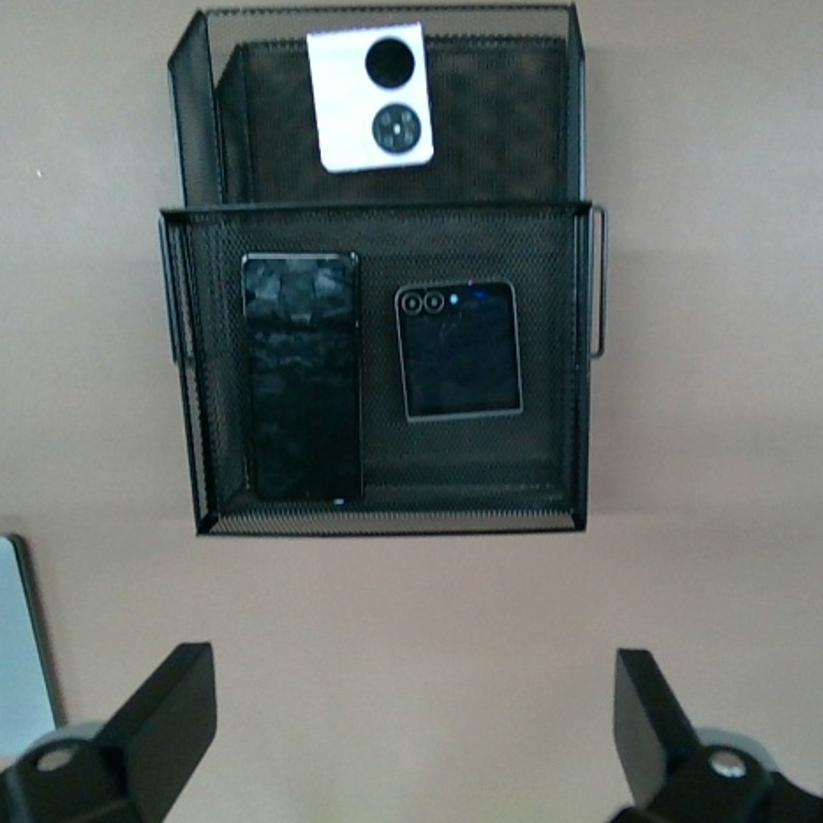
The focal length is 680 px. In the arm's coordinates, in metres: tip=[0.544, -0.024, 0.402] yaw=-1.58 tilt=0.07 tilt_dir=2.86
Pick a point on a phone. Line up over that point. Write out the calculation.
Phone: at (298, 295)
Going straight down, the gripper lands at: (456, 400)
Gap right in the image: about -0.090 m
Gap up in the image: about 0.087 m
Image right, in the arm's axes = (cos(yaw), sin(yaw)) = (cos(-1.58), sin(-1.58)) = (-0.009, -1.000)
Image up, in the arm's axes = (-sin(yaw), cos(yaw)) = (1.000, -0.009)
Move = gap right * image right + gap up * image up = -0.090 * (-0.009, -1.000) + 0.087 * (1.000, -0.009) = (0.088, 0.089) m
Goal = tip + move = (0.544, -0.024) + (0.088, 0.089) = (0.632, 0.065) m
Length of the move = sqrt(0.088^2 + 0.089^2) = 0.125 m
Lined up to begin with (within 0.02 m)? 0.125 >= 0.02, so no
